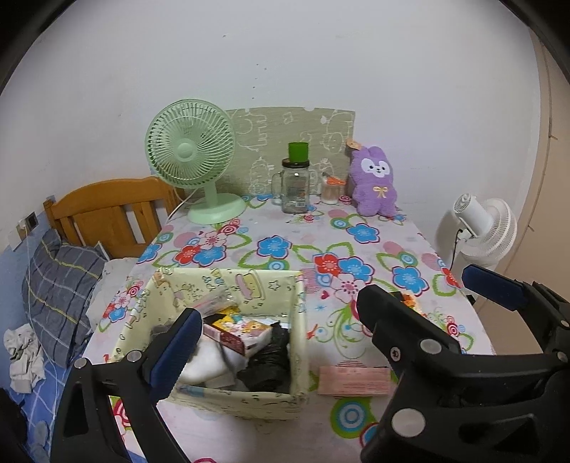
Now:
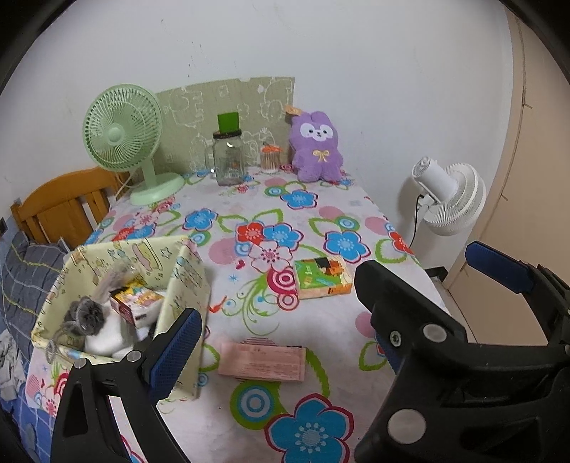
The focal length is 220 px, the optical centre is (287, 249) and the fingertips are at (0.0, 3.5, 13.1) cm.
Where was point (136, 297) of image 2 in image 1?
[240, 326]
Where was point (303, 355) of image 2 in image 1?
[388, 374]
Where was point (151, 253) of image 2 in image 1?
[258, 284]
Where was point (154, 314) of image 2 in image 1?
[262, 343]
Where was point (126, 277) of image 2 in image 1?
[222, 305]
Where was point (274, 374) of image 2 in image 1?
[368, 391]
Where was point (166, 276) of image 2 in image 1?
[269, 306]
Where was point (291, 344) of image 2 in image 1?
[378, 365]
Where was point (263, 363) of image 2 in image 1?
[357, 382]
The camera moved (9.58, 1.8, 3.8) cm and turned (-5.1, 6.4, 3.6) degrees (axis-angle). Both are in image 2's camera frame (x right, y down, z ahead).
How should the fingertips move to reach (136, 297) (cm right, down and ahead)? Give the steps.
In image 1: (240, 326)
Lens distortion: too large to triangulate
Depth by eye ≈ 20.6 cm
Right of the camera ≈ -17.4 cm
Down from the camera ≈ 5.6 cm
Offset = (right, down, depth) - fingertips = (-17.4, 5.6, 20.6) - (0.0, 3.5, 13.1) = (-17.4, 2.1, 7.5) cm
If I closed now, would that point be between the fingertips? no
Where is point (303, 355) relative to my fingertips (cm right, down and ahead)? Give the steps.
In image 1: (388, 374)
Lens distortion: too large to triangulate
Depth by eye ≈ 21.6 cm
Right of the camera ≈ 1.7 cm
Down from the camera ≈ 11.4 cm
Offset = (right, down, depth) - fingertips = (1.7, 11.4, 21.6) - (0.0, 3.5, 13.1) = (1.7, 7.9, 8.5) cm
If I closed now, would that point be between the fingertips? no
